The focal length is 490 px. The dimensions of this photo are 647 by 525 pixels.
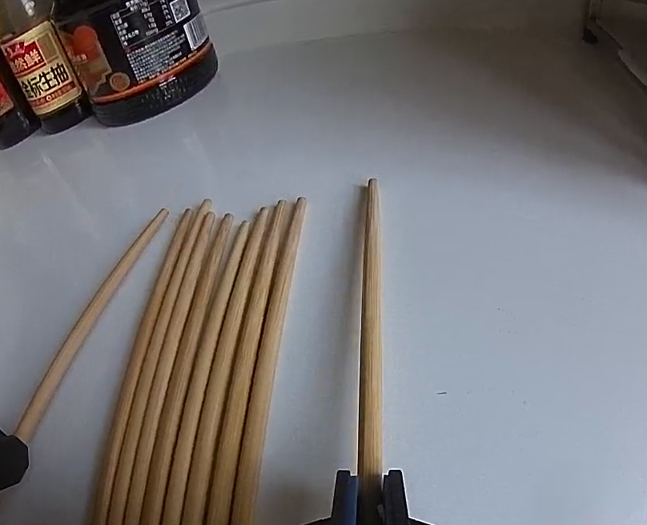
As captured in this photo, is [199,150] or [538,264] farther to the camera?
[199,150]

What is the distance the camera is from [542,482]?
0.122m

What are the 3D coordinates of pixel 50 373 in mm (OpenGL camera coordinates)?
(-117, -41, -184)

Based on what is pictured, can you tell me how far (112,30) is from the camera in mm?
277

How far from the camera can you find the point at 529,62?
29.9 cm

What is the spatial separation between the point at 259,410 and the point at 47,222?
20.6 centimetres

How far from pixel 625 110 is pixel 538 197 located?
117mm

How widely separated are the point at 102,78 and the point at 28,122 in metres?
0.141

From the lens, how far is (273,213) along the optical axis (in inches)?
8.69

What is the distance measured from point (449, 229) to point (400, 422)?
0.087 metres

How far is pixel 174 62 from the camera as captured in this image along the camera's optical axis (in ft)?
1.026

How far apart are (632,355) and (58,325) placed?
0.239 metres

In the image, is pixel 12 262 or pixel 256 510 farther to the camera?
pixel 12 262

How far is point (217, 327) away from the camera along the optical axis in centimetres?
17.9

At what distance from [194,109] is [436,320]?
0.237m

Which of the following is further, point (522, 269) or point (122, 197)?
point (122, 197)

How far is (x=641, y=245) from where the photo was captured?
0.577ft

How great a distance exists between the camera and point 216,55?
356mm

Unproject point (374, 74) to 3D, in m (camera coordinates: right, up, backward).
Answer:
(0.030, 0.125, -0.308)

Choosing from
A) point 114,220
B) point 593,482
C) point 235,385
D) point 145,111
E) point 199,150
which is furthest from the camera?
point 145,111

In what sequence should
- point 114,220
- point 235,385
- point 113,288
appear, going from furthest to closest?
point 114,220, point 113,288, point 235,385

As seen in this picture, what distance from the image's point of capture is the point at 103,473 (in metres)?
0.146

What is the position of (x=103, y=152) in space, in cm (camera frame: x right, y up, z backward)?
(-15.1, 8.3, -31.4)
